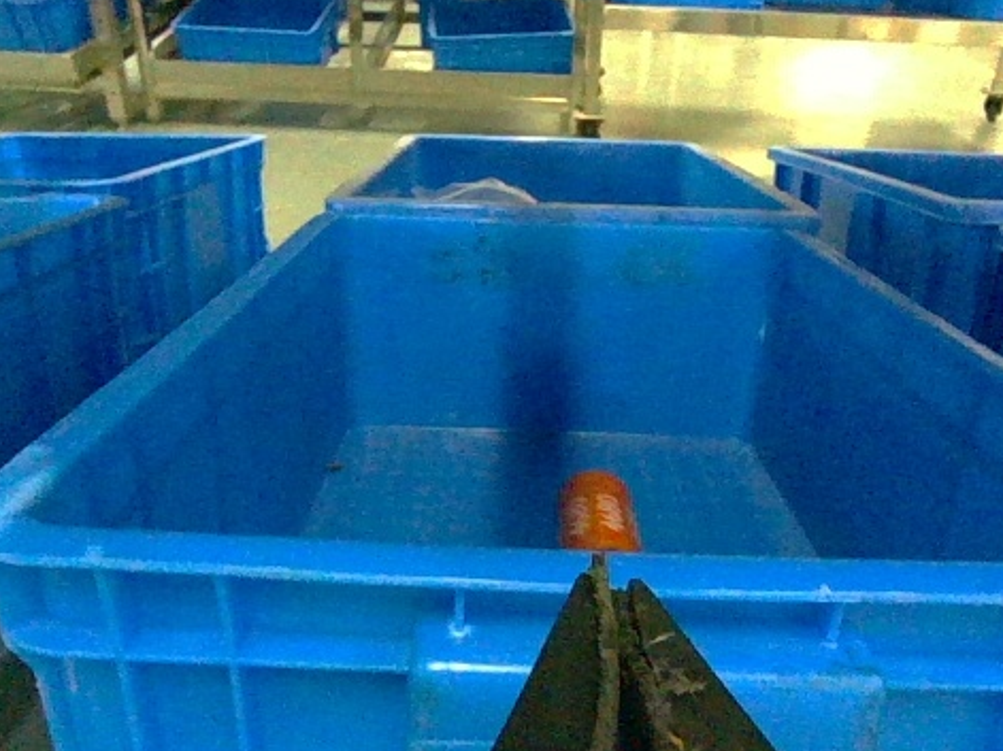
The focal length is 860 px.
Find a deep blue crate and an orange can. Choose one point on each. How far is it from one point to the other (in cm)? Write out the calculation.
Deep blue crate: at (331, 479), depth ≈ 55.5 cm
Orange can: at (597, 496), depth ≈ 47.0 cm
Difference in the image plane ≈ 16.3 cm
Depth difference = 55.5 − 47.0 = 8.5 cm
Distance = √(difference in the image plane² + depth difference²) = √(16.3² + 8.5²) = 18.4 cm
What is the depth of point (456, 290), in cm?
58.5
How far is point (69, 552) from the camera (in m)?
0.184
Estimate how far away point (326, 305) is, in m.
0.542
